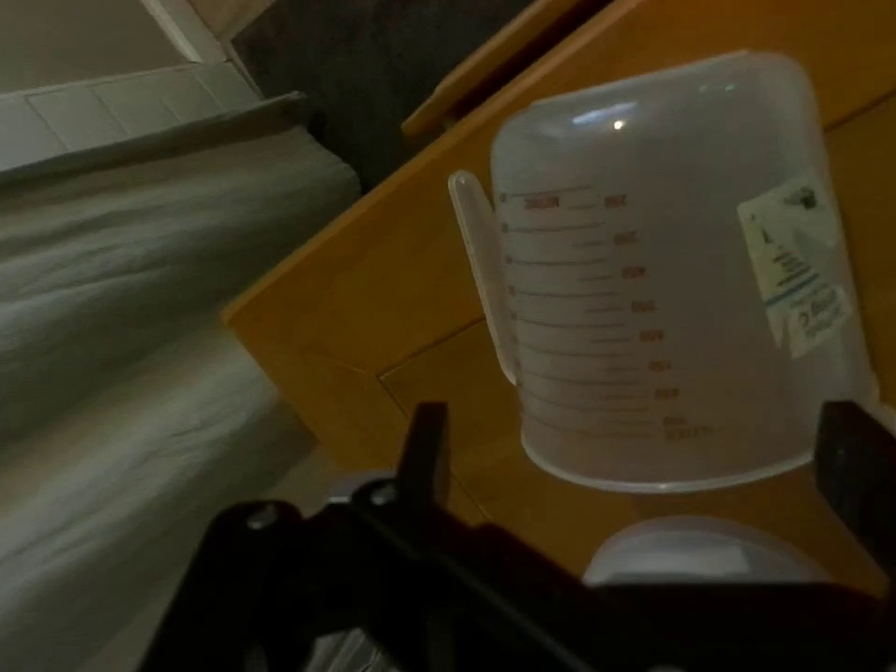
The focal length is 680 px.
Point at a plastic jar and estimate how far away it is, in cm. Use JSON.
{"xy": [670, 374], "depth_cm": 20.8}
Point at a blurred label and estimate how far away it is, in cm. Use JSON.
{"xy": [796, 265], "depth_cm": 20.2}
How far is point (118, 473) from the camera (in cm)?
75.6
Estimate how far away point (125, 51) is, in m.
1.171
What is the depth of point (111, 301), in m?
0.857
